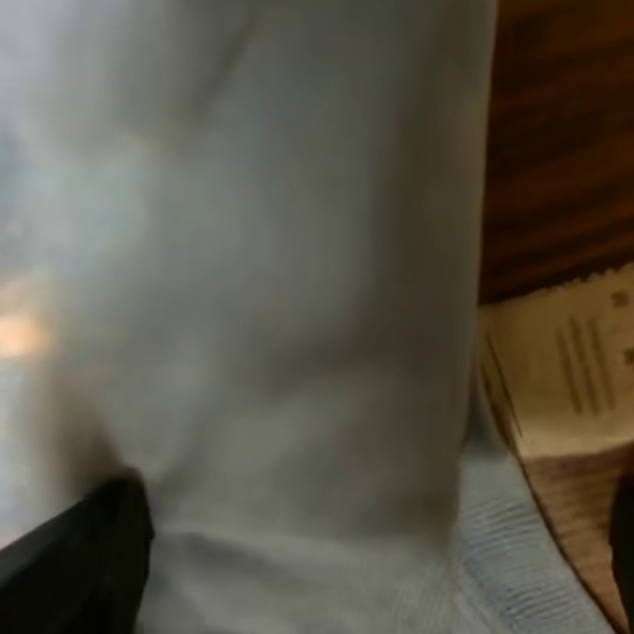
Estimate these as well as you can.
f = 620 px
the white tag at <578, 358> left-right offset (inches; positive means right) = 1.1
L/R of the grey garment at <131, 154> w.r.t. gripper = left
